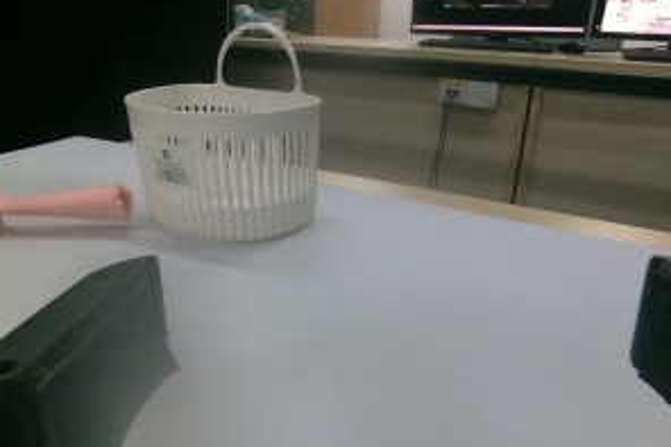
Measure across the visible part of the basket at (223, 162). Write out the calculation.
Physical size ≈ 14.4 cm
Edges: (134, 149), (318, 108)
Apparent size = sqrt((318 - 134)^2 + (149 - 108)^2) = 189 px
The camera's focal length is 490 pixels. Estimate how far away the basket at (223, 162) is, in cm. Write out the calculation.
Depth = focal length * physical size / apparent size = 490 * 14.4 / 189 = 37.3 cm
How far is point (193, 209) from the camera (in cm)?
36.8
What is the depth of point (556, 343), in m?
0.274
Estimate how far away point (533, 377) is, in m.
0.248
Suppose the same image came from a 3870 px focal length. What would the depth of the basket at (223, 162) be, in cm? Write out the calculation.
Depth = focal length * physical size / apparent size = 3870 * 14.4 / 189 = 294.9 cm
